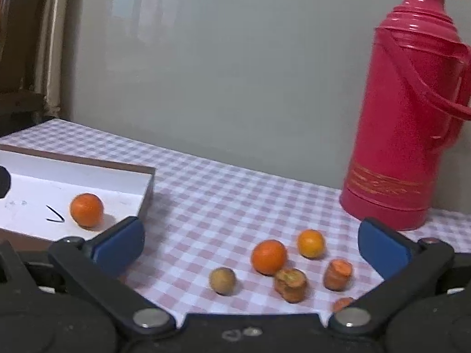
Q: Tap the tall red thermos flask on its right side, camera view. Does the tall red thermos flask end up farther or closer, relative to the small brown fruit @ x=223, y=280?
A: closer
Q: Putting the small brown fruit @ x=223, y=280 and the tall red thermos flask in a lunchbox without changing their sideways order in the image, on which side does the small brown fruit @ x=223, y=280 end up: left or right?
A: left
Q: If the camera moved only as far as the tall red thermos flask is away, would it still fall short of the small brown fruit @ x=223, y=280?
A: no
